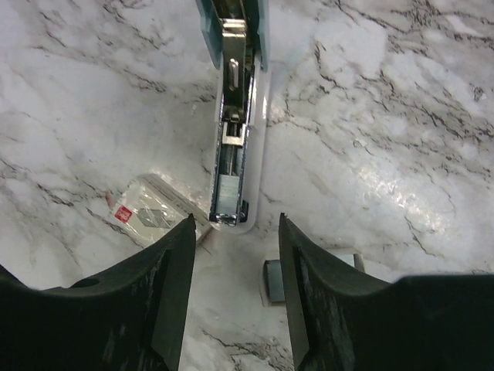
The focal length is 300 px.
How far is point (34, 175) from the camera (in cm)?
20.8
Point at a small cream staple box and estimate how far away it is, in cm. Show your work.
Position in the image: (150, 208)
Opposite edges: (140, 244), (179, 194)
Size in the image = √((179 - 140)² + (244 - 194)²) = 63 px
True size ≈ 3.8 cm
Depth = focal length · true size / size in the image = 300 · 3.8 / 63 = 18.1 cm
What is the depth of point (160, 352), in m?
0.091
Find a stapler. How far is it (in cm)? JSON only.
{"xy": [234, 25], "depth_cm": 13.2}
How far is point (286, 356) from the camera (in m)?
0.191
